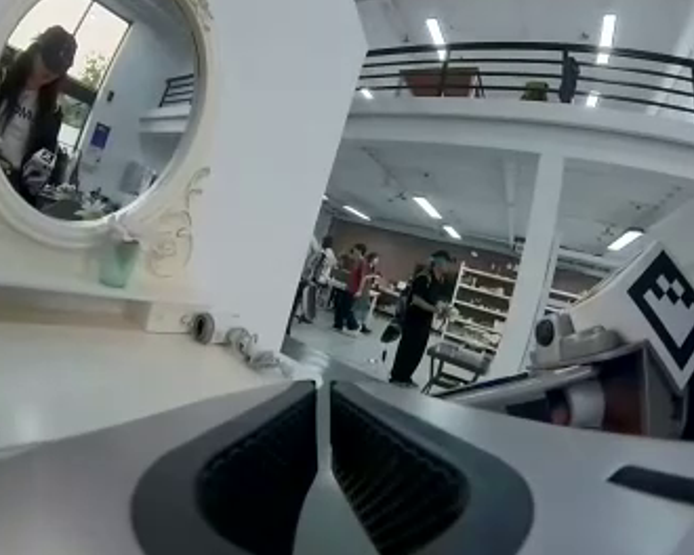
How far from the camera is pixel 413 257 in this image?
5.051m

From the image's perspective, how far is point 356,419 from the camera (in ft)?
0.307

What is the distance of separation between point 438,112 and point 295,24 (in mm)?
2294

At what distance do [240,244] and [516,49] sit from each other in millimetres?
3497

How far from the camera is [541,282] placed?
2.290m

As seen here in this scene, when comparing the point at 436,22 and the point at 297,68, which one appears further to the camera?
the point at 436,22

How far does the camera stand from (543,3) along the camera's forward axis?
274.0 centimetres

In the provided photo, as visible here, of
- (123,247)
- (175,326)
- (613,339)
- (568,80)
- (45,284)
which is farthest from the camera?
(568,80)

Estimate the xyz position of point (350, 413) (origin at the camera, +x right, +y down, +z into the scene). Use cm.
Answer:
(0.1, 4.2, 9.7)

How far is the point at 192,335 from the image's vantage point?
0.704 m

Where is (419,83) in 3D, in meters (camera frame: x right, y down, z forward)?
(0.829, -2.137, 3.061)

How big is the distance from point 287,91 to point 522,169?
2780mm

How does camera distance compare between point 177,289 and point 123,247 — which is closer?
point 123,247

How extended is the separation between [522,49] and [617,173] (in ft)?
5.288

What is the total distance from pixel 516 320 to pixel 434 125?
193.8 centimetres

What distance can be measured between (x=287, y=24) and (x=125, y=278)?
860 mm

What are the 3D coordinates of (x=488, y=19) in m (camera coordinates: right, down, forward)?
(2.001, -3.438, 3.262)

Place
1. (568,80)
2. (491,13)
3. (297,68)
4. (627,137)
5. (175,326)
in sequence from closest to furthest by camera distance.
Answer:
(175,326) → (297,68) → (627,137) → (568,80) → (491,13)

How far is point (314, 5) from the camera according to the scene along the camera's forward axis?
848 millimetres

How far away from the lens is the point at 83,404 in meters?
0.341

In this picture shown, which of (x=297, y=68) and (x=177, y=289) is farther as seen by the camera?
(x=297, y=68)

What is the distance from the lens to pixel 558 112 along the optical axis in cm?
221.1

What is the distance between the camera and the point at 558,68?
2.469 meters
